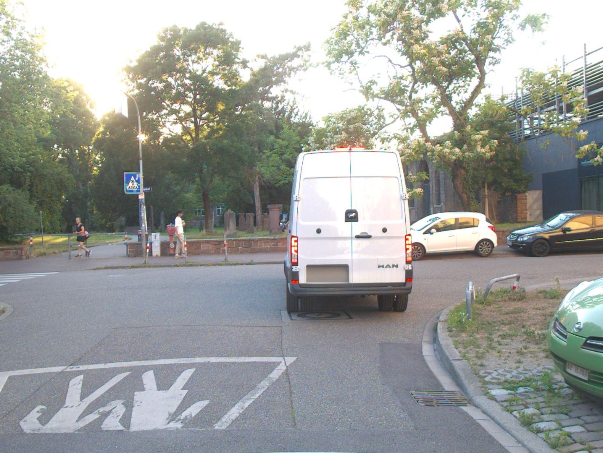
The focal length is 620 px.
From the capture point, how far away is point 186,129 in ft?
146

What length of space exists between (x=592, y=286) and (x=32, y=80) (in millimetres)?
30714

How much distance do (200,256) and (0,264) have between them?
8142 mm

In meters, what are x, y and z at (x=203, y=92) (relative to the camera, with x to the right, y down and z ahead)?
(-6.51, -8.52, 41.00)

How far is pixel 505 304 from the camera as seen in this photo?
10298mm

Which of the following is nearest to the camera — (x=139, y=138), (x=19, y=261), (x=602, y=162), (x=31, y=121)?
(x=19, y=261)

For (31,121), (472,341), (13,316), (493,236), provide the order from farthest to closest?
(31,121), (493,236), (13,316), (472,341)

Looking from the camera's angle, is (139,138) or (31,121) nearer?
(31,121)

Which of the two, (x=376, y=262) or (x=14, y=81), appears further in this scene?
(x=14, y=81)

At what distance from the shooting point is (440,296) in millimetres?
12438

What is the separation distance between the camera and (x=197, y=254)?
25.8 meters

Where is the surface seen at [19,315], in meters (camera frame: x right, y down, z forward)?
(-5.16, 1.56, 11.18)

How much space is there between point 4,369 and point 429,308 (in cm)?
682

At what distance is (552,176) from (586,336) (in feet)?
116

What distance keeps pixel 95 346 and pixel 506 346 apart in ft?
16.7

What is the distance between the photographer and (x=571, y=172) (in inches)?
1394

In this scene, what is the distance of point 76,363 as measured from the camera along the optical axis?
6.96 meters

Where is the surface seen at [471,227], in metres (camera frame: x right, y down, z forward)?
(6.07, 0.04, 22.18)

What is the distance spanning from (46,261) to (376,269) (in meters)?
20.1

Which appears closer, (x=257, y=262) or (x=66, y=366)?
(x=66, y=366)

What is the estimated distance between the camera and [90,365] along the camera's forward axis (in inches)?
274

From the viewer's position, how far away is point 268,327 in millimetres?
9157

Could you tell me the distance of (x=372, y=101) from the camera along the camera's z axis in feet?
78.6
